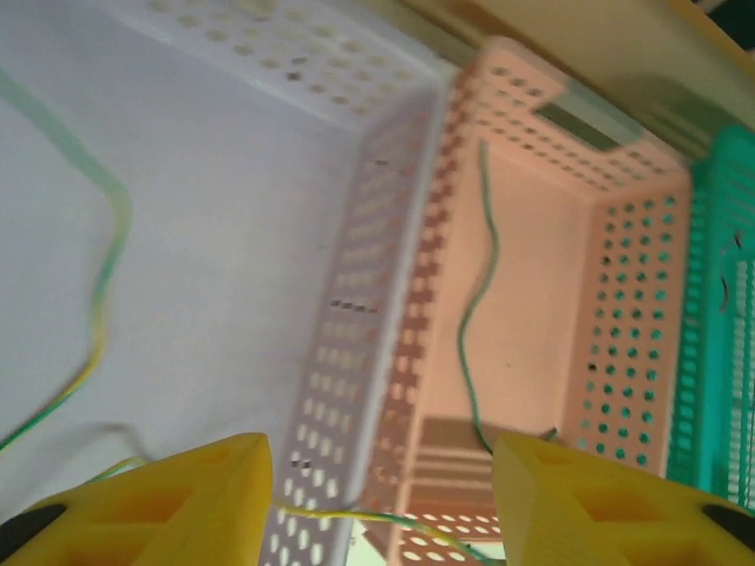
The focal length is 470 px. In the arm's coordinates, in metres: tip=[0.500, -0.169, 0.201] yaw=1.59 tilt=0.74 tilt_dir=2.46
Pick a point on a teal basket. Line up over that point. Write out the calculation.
Teal basket: at (709, 412)
Spot straight below the gripper: (205, 373)
Offset right in the image ≈ 0.293 m
Offset up in the image ≈ -0.031 m
Image right, in the arm's axes = (cos(yaw), sin(yaw)) = (cos(1.59), sin(1.59)) = (-0.019, 1.000)
Image up, in the arm's axes = (-sin(yaw), cos(yaw)) = (-1.000, -0.019)
Move = offset right · image right + offset up · image up = 0.293 · (-0.019, 1.000) + (-0.031) · (-1.000, -0.019) = (0.025, 0.294) m
Goal = tip + move = (0.500, -0.169) + (0.025, 0.294) = (0.525, 0.125) m
Length of the move = √(0.025² + 0.294²) = 0.295 m
Lined up before moving (within 0.02 m)? 0.295 ≥ 0.02, so no
